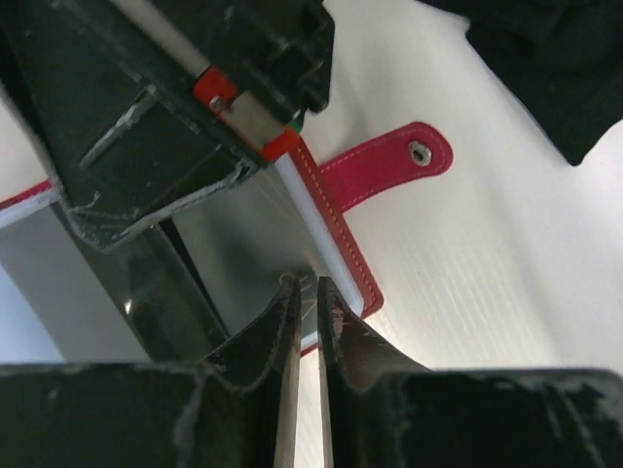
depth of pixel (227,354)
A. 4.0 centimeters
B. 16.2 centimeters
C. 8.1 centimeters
C

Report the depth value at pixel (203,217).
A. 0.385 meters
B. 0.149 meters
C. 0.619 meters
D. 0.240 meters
B

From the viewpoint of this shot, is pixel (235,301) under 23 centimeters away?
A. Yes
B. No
A

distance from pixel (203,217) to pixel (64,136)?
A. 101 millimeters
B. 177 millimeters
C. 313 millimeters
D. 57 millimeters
D

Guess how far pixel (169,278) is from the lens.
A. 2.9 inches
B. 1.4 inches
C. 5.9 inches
C

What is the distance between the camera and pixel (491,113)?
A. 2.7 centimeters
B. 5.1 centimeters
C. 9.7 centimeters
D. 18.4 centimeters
D

